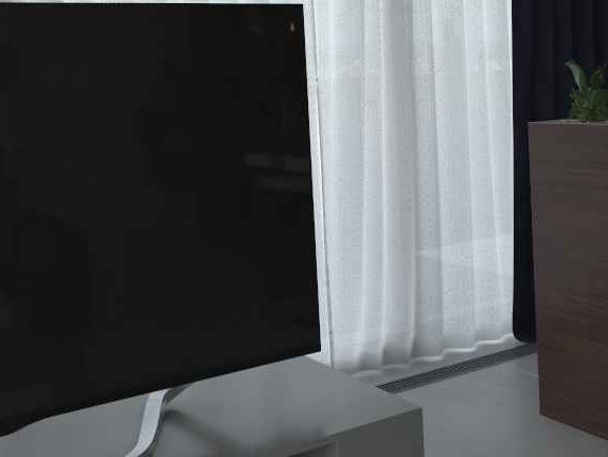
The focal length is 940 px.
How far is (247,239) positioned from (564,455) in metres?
1.45

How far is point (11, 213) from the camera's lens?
1614 mm

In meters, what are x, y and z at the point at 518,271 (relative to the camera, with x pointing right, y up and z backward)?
(0.90, -0.18, -3.92)

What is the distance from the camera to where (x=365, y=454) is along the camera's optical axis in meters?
1.78

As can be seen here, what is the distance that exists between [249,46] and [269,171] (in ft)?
0.81

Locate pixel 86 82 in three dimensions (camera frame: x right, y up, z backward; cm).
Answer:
(-38, 25, -165)

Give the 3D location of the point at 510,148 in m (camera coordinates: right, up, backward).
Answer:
(0.86, 0.33, -3.84)

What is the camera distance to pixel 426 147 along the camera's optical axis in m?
3.67

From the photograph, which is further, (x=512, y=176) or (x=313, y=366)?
(x=512, y=176)

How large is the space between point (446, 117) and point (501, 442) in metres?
1.37

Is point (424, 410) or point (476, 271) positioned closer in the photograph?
point (424, 410)

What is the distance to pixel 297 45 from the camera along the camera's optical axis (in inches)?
72.4

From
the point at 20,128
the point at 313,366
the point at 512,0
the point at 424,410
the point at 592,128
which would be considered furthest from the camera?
the point at 512,0

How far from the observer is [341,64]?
11.3 feet

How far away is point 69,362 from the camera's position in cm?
169

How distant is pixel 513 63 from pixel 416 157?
0.59 m

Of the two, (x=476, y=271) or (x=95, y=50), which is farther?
(x=476, y=271)

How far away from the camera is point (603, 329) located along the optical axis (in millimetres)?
2809

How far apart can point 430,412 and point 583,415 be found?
52 centimetres

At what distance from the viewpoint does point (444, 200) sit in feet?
12.4

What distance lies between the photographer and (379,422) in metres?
1.78

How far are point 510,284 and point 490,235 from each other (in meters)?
0.25

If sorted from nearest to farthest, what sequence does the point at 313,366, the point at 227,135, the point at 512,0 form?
the point at 227,135, the point at 313,366, the point at 512,0
